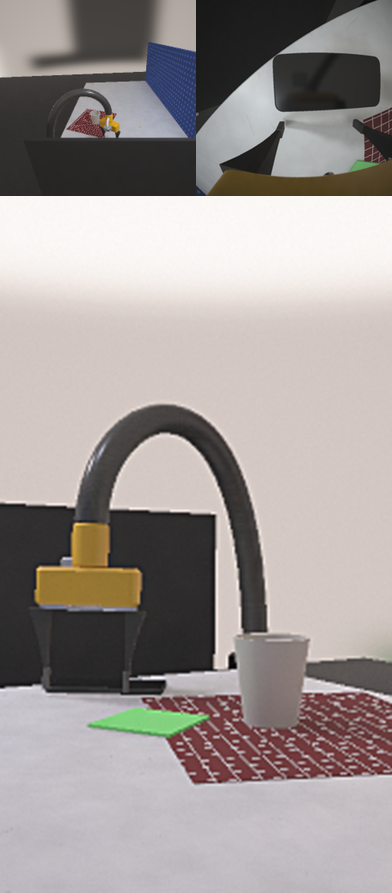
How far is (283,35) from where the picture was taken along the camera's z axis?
46.0 cm

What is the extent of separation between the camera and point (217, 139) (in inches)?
6.81

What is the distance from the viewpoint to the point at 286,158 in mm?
169

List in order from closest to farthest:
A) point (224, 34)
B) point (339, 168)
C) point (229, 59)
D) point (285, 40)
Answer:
point (339, 168) → point (224, 34) → point (229, 59) → point (285, 40)

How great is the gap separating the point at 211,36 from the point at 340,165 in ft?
1.257

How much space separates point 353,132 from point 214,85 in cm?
52.0

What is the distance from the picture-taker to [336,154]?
0.164 metres

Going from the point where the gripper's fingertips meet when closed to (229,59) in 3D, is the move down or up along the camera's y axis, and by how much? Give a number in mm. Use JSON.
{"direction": "up", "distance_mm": 172}

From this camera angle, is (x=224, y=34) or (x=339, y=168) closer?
(x=339, y=168)

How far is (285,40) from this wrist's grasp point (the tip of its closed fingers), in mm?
513

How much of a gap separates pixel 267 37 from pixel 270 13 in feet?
0.446

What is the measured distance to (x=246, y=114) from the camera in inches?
6.31

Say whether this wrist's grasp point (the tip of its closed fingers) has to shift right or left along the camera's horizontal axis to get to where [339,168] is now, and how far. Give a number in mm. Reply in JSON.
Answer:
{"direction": "right", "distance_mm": 47}

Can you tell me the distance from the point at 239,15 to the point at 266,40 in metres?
0.213

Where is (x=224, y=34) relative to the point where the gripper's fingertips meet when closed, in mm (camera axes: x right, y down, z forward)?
(-213, -195, 68)

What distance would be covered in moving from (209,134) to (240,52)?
0.981 ft

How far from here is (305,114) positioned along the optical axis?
0.155 meters

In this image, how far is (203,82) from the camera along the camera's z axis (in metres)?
0.321

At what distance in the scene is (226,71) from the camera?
400 millimetres

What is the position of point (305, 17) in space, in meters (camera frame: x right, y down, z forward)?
(0.047, -0.345, 0.400)

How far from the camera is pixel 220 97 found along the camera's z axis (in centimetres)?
59.2

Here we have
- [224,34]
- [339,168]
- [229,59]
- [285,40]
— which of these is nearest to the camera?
[339,168]

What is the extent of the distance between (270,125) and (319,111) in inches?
2.83

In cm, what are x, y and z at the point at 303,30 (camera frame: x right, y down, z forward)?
(4.7, -36.2, 53.8)

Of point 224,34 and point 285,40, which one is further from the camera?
point 285,40

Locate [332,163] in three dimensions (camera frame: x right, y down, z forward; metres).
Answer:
(0.067, 0.115, 0.167)
